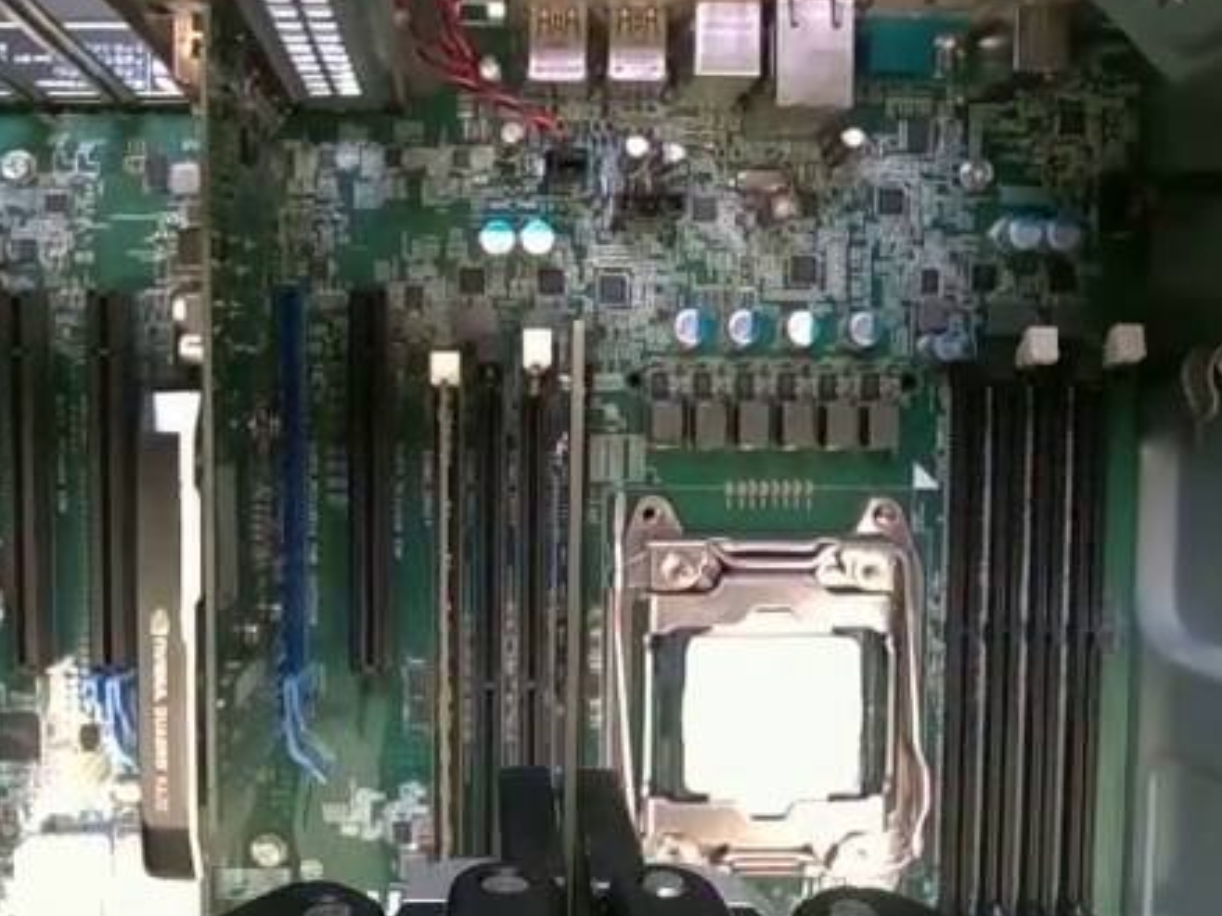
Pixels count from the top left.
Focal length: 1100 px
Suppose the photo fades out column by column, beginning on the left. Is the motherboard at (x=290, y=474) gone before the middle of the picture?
Yes.
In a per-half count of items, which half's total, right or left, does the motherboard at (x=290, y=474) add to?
Left.
